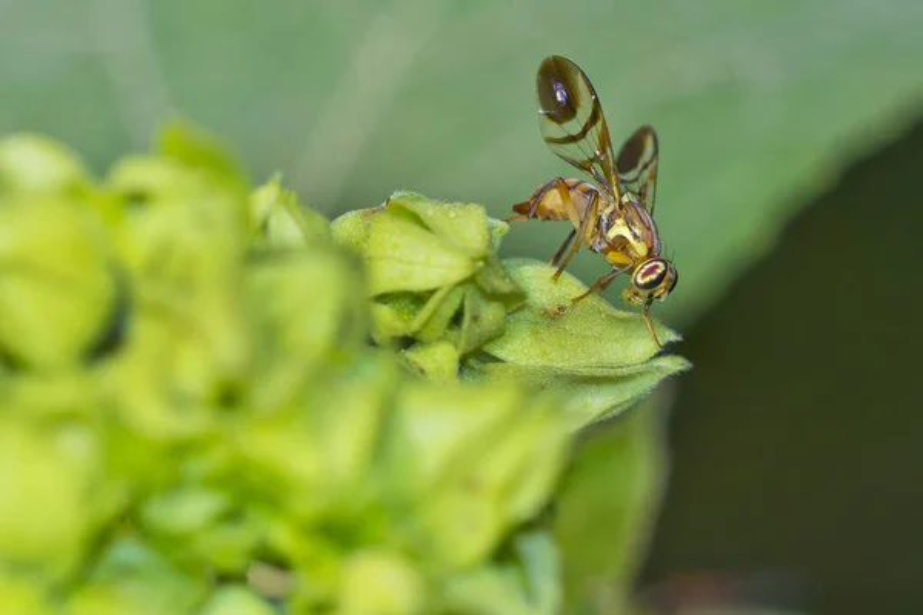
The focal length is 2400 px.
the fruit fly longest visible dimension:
0.010m
